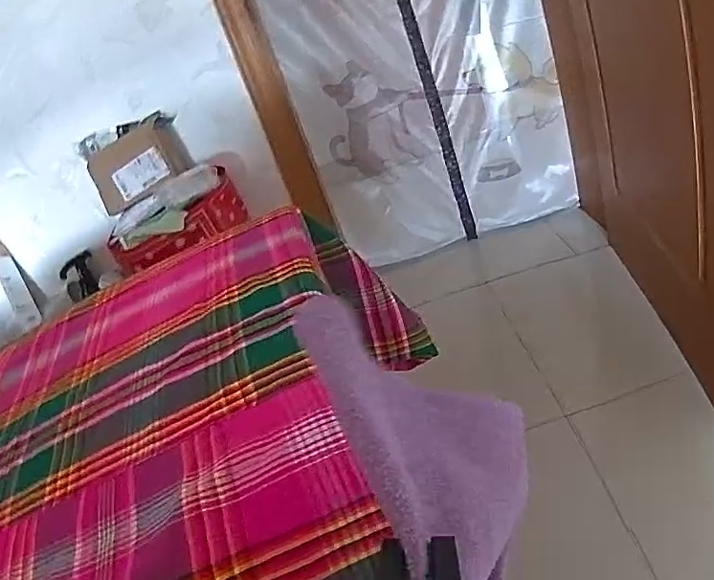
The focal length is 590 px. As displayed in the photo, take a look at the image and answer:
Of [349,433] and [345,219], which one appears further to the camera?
[345,219]

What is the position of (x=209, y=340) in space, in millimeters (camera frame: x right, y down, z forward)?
(-107, 34, 416)

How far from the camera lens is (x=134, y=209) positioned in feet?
4.254

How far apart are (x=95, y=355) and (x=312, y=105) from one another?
133.5 centimetres

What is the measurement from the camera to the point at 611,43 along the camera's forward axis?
3.737 feet

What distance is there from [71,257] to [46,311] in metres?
0.162

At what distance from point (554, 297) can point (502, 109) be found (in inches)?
25.32

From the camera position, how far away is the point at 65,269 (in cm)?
141.2

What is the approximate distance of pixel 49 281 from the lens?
1507 mm

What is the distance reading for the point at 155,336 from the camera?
1.504 feet

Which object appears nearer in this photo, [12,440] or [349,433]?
[349,433]

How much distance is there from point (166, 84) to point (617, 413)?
4.191 feet

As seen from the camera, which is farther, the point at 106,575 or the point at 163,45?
the point at 163,45

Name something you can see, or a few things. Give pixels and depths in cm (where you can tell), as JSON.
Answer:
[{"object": "purple cloth", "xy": [435, 437]}, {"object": "plaid sheet", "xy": [90, 457], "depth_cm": 34.5}, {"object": "wooden door", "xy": [626, 64], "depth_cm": 109.5}, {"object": "clear printed curtain", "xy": [425, 16]}]

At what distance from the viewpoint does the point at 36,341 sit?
21.97 inches

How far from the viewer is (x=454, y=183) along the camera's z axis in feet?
6.055

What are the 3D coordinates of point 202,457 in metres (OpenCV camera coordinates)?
(-0.085, 0.088, 0.302)

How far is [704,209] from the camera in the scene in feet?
2.950
